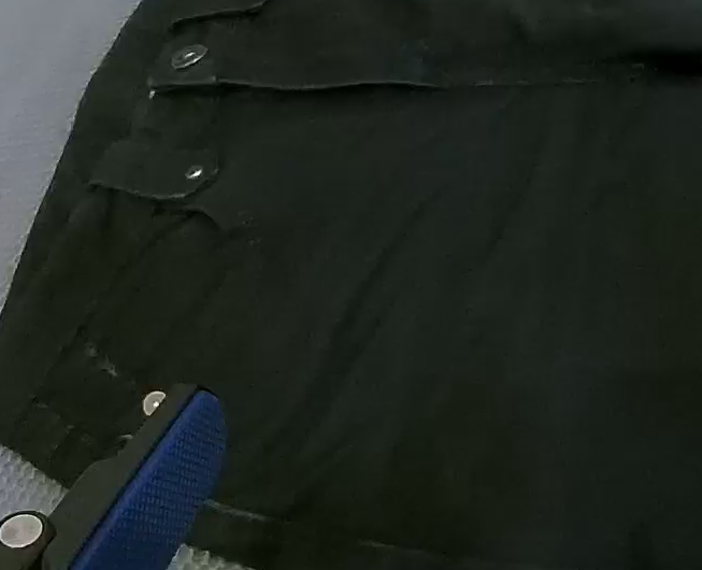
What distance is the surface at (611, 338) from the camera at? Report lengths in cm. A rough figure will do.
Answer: 20 cm.
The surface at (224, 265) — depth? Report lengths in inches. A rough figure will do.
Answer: 9 in.
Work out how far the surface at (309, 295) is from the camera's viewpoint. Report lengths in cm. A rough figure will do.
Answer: 23 cm.
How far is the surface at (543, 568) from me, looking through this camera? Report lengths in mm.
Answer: 172 mm.
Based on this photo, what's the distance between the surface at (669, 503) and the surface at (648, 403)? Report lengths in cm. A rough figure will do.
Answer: 3 cm.
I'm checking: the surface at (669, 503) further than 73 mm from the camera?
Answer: Yes.
